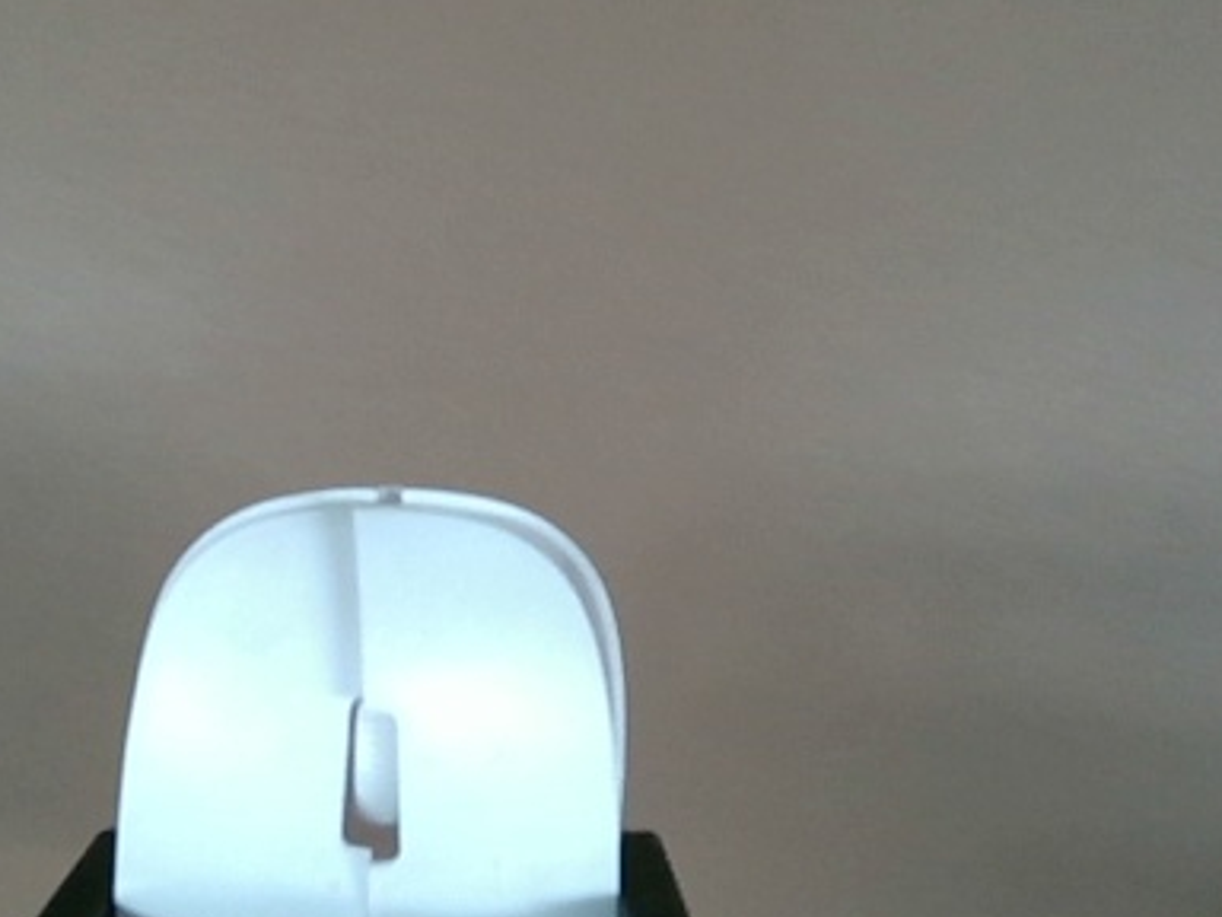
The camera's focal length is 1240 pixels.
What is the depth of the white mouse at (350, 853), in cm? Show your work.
Actual size ≈ 5.6 cm
Opposite edges: (119, 853), (615, 853)
Apparent size = 615 − 119 = 496 px
Distance = focal length × actual size ÷ apparent size = 1240 × 5.6 ÷ 496 = 14.0 cm
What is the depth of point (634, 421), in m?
0.344
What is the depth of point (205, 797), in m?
0.140
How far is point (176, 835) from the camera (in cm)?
13.9
